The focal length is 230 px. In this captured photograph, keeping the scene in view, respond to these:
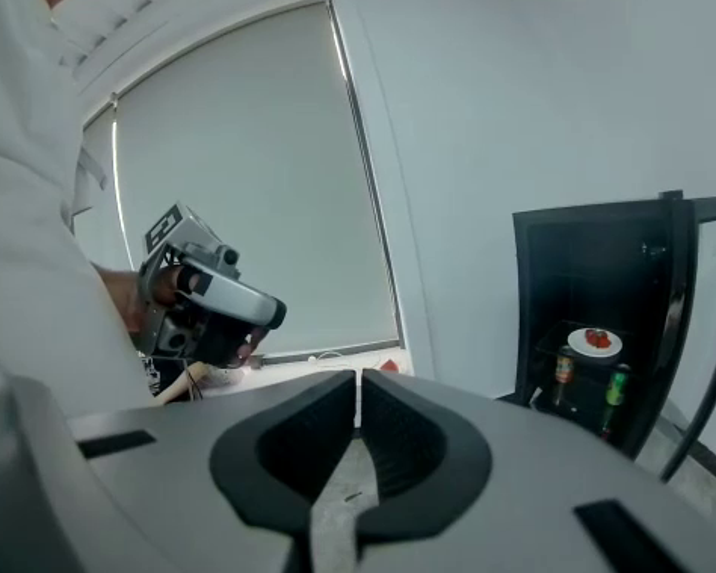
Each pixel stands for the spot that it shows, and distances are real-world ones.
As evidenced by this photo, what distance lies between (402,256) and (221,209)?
0.96 metres

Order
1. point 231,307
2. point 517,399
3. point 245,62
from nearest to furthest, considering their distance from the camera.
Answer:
point 231,307, point 517,399, point 245,62

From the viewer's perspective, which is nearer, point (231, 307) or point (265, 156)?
point (231, 307)

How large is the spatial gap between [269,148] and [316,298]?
2.607 feet

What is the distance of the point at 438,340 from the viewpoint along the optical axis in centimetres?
97.6

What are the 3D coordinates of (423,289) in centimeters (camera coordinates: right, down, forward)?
(27.1, 1.5, 92.1)

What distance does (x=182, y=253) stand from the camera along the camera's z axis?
183mm

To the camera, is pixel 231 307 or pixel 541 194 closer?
pixel 231 307

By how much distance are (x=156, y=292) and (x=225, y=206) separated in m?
1.08

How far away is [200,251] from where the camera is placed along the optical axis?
0.20 meters

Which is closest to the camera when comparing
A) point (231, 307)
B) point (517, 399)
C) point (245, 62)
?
point (231, 307)

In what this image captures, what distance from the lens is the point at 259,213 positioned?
3.473 ft

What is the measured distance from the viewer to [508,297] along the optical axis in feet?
2.98

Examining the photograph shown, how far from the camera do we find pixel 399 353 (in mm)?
1218

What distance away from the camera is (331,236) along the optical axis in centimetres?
107.0

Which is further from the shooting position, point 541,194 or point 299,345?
point 299,345

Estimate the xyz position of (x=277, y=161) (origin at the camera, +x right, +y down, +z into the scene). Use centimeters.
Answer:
(-40.1, -60.4, 98.4)

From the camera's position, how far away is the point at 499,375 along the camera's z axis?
102.8 centimetres

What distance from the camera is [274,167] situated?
993mm

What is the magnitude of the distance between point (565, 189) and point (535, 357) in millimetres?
787

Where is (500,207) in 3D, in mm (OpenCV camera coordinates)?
(591, -315, 810)

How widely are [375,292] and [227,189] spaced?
36.91 inches

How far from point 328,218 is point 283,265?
1.090 feet
